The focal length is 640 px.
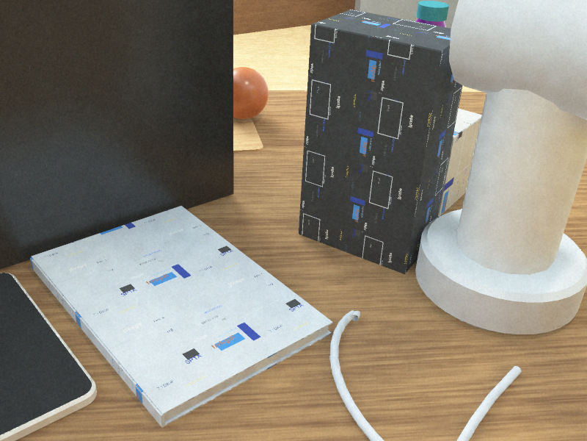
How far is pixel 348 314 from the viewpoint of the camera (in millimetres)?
435

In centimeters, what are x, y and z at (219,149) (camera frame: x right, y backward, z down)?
(-6.3, -54.4, -6.0)

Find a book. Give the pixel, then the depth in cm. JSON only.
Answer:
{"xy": [177, 309], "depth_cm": 42.3}

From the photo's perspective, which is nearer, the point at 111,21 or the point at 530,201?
the point at 530,201

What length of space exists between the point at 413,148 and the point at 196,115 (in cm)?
18.0

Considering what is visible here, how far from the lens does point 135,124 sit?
483mm

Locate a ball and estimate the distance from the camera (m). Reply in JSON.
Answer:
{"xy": [249, 92], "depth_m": 0.688}

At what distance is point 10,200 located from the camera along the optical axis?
0.45 m

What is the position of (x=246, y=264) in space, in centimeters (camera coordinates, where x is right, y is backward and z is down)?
(-3.5, -47.0, 3.2)

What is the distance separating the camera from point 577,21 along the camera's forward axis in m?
0.34

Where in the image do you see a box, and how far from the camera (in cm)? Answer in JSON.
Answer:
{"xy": [376, 134], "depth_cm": 44.8}

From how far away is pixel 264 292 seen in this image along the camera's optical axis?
0.44 meters

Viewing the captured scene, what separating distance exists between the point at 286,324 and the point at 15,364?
164mm

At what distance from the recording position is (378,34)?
1.393 ft

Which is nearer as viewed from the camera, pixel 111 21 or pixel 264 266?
pixel 111 21

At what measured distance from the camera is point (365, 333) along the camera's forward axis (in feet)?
1.40

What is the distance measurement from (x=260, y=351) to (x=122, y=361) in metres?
0.08

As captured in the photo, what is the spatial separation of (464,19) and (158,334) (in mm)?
263

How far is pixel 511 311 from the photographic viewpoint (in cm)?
41.8

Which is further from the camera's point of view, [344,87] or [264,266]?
[264,266]
